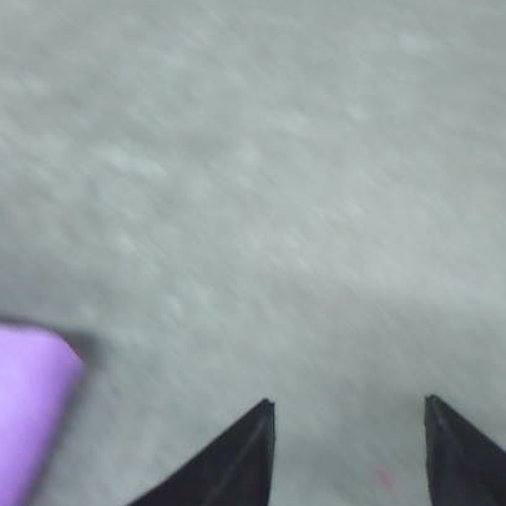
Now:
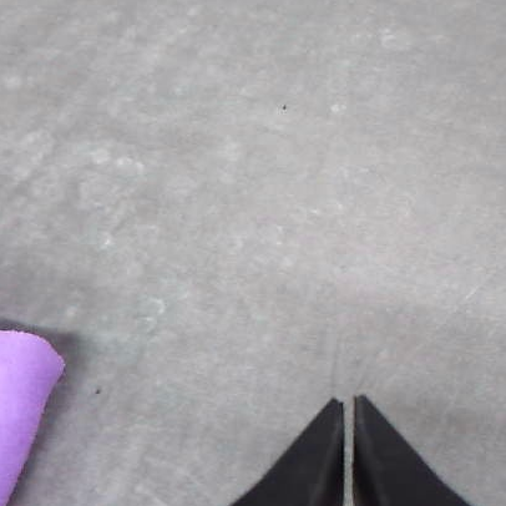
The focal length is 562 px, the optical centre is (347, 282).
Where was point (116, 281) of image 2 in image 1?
[134, 281]
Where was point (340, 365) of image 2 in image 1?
[356, 368]
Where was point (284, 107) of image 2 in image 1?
[303, 111]
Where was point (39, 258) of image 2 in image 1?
[59, 258]
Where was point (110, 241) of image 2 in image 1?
[128, 242]
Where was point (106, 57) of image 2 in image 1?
[128, 62]
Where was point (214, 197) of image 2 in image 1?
[232, 199]
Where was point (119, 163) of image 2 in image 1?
[138, 166]
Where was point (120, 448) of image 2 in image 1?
[135, 447]
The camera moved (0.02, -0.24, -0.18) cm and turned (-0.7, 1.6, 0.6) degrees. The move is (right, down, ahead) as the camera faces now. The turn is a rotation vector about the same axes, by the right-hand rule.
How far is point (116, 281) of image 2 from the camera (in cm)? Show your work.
In image 1: (134, 281)
Lens distortion: small
Corrected for the turn = (134, 281) rotated by (0.7, -1.6, -0.6) degrees = (116, 276)
Parallax in y = 276 − 281 = -5 px, too small to triangulate
Depth ≈ 35.2 cm
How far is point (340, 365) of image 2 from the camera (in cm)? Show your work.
In image 1: (356, 368)
Lens distortion: small
Corrected for the turn = (356, 368) rotated by (0.7, -1.6, -0.6) degrees = (341, 361)
Parallax in y = 361 − 365 = -4 px, too small to triangulate
Depth ≈ 32.3 cm
